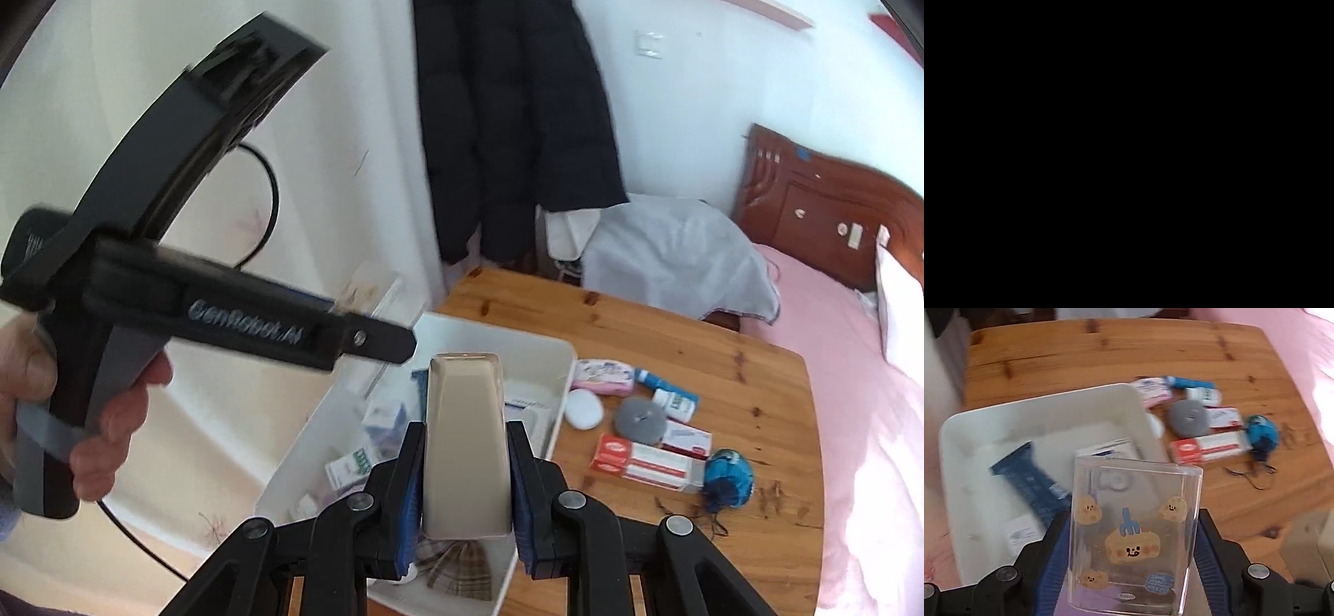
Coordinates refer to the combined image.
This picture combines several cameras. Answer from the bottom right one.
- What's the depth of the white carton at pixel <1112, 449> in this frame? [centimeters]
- 36.6 centimeters.
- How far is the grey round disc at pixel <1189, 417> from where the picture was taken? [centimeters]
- Depth: 42.0 centimeters.
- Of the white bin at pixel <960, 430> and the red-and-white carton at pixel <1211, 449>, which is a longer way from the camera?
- The farther one is the red-and-white carton.
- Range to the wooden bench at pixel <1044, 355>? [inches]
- Approximately 17.9 inches.
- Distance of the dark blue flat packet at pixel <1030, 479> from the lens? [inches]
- 12.9 inches or so.
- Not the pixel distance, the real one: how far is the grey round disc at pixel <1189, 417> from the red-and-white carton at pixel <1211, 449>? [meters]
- Approximately 0.058 meters.
